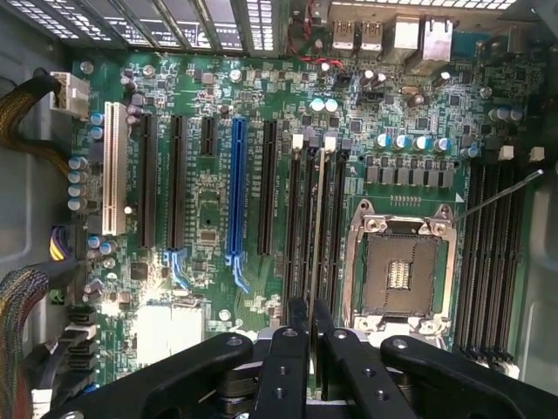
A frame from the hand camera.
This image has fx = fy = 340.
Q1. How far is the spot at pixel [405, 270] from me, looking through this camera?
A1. approx. 24 cm

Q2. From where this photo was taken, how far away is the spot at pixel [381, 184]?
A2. approx. 24 cm

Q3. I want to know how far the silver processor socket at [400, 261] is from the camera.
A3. approx. 24 cm

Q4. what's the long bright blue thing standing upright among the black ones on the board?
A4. it's an expansion card slot on the motherboard.

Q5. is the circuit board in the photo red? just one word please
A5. green

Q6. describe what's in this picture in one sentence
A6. a black gripper reaches in over a green computer motherboard with expansion slots, memory slots and a cpu socket, with bundles of cables along the left side.

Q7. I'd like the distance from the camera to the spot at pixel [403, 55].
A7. approx. 21 cm

